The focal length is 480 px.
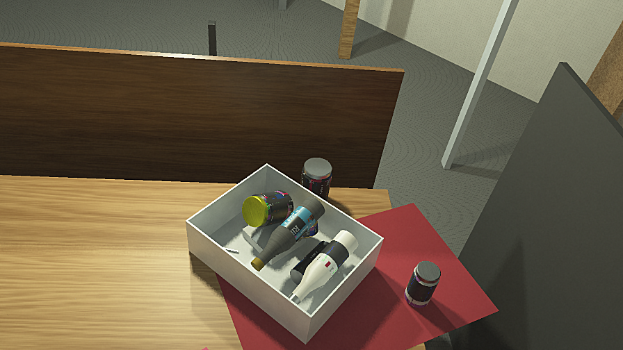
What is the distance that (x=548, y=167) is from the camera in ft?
4.18

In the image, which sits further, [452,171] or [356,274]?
[452,171]

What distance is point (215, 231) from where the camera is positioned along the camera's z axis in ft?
4.34

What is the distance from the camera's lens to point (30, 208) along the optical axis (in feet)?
4.32

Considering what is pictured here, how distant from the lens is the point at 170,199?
139.4 cm

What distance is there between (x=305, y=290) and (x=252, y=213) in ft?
0.80

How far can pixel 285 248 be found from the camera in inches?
45.84

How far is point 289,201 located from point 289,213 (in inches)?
1.33

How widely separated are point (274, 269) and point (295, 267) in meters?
0.07

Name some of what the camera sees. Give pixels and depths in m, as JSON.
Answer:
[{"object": "jar", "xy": [267, 208], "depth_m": 1.217}, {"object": "bottle", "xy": [325, 264], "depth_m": 1.162}]

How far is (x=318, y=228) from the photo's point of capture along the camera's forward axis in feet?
4.48

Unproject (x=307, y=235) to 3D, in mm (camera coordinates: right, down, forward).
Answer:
(-10, 159, 1251)

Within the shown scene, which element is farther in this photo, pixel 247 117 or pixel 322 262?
pixel 247 117

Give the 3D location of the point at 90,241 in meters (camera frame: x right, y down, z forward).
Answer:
(-0.581, 0.175, 1.259)

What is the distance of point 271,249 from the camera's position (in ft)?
3.77

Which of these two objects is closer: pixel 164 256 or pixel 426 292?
pixel 426 292

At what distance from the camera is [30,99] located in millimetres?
1424

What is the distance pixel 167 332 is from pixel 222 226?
0.34 metres
